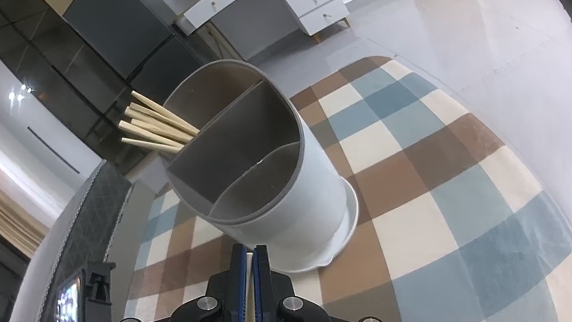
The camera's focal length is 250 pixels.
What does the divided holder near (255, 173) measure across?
To grasp the divided holder near (255, 173), the gripper must open about 3.6 inches.

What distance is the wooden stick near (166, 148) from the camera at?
The depth of the wooden stick near (166, 148) is 7.7 inches.

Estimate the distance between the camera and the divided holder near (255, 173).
Looking through the camera, the divided holder near (255, 173) is about 6.9 inches away.

